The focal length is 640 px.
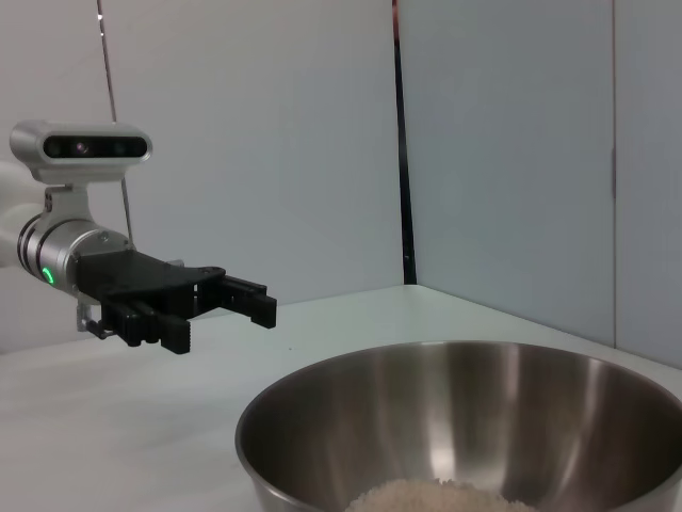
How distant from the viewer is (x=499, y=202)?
2.630 feet

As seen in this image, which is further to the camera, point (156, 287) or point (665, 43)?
point (665, 43)

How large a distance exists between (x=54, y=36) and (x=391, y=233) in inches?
20.45

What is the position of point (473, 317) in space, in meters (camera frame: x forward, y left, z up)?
(0.816, -0.159, -0.076)

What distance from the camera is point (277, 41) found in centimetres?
87.7

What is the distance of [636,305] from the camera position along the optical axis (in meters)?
0.633

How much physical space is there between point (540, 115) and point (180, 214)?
468 mm

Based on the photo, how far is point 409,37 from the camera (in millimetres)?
933

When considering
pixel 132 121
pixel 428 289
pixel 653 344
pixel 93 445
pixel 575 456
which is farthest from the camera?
pixel 428 289

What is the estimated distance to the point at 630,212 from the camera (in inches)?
24.51

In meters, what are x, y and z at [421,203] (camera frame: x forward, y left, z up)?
(0.974, -0.111, 0.082)

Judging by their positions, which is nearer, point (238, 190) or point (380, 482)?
point (380, 482)

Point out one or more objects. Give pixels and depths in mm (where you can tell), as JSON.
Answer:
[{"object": "bowl", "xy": [512, 396], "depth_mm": 399}, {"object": "rice", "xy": [426, 497]}]

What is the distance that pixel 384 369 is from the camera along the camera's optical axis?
0.412 m

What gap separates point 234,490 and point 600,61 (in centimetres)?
50.7

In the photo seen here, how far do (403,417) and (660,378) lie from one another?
299 millimetres

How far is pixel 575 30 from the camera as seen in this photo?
0.650 m

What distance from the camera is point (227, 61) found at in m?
0.853
